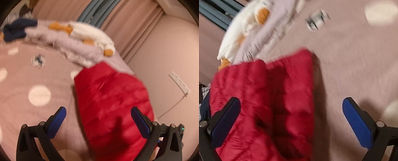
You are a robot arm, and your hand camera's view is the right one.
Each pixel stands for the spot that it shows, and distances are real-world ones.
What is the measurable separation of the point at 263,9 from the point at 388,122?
0.799m

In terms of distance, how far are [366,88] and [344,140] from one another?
69mm

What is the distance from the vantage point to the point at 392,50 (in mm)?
122

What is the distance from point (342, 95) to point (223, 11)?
4.990 feet

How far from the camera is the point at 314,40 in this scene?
0.272 metres

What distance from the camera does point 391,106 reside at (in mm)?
103

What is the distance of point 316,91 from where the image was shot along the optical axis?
201mm

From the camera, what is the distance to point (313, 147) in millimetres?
154

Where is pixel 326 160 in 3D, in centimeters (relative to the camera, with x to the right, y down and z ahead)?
(3.7, 10.6, 13.1)

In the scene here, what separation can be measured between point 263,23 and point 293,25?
34.5 cm

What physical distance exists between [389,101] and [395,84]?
21mm

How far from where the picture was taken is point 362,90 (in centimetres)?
14.1

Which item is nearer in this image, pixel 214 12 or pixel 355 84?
pixel 355 84

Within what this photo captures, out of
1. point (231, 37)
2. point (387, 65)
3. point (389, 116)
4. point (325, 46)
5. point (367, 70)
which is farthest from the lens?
point (231, 37)

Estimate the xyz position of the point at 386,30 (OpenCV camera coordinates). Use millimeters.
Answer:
(134, -70, 136)

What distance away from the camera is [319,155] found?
0.465 ft

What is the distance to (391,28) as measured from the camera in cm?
12.8

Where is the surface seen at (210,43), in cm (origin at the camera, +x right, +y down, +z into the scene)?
(-113.6, -44.2, 121.7)

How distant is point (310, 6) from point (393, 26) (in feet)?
1.107

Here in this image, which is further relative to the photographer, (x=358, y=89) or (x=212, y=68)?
(x=212, y=68)

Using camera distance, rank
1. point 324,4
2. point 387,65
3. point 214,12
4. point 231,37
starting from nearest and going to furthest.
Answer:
point 387,65
point 324,4
point 231,37
point 214,12

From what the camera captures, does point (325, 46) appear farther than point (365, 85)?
Yes

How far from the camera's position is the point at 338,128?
144 mm
